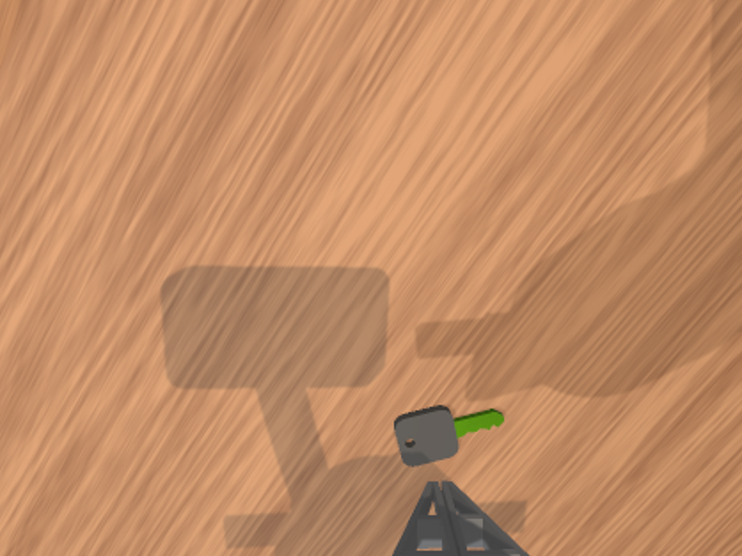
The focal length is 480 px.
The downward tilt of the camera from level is 69 deg.
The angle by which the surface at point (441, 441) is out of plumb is 90 deg.
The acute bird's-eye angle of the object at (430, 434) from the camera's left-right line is 13 deg.
